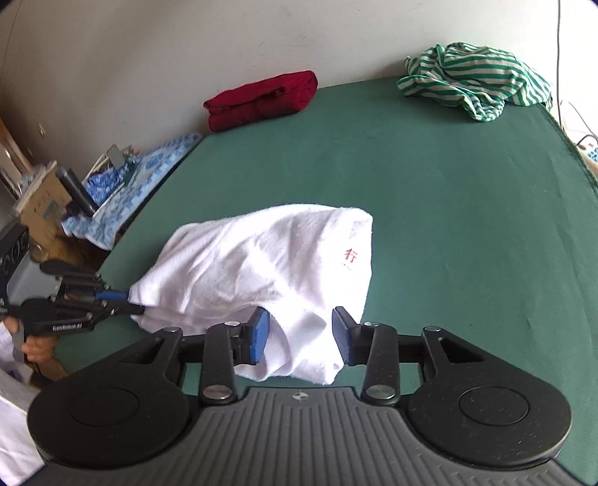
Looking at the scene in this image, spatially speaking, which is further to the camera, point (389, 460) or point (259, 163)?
point (259, 163)

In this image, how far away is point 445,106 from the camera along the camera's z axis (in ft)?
1.267

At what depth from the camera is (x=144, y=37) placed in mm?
589

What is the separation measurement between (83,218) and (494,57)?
117.7 cm

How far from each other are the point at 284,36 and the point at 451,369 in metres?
0.736

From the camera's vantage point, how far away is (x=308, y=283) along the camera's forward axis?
0.523 feet

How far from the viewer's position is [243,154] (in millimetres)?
503

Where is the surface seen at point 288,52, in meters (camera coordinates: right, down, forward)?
(-0.025, -0.484, 0.579)

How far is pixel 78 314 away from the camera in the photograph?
205 millimetres

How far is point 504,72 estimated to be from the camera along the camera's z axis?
1.004 feet

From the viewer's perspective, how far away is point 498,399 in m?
0.043

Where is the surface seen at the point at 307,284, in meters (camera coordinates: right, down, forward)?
(0.005, 0.024, 0.160)

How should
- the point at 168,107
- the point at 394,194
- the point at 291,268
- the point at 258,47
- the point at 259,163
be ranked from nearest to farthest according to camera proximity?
the point at 291,268 < the point at 394,194 < the point at 259,163 < the point at 258,47 < the point at 168,107

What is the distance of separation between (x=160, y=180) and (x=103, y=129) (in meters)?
0.655

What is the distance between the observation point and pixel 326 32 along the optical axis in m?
0.516

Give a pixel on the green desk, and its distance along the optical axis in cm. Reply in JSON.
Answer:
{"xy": [467, 209], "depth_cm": 24.1}

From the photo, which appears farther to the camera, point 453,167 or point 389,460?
point 453,167

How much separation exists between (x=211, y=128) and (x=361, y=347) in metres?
0.684
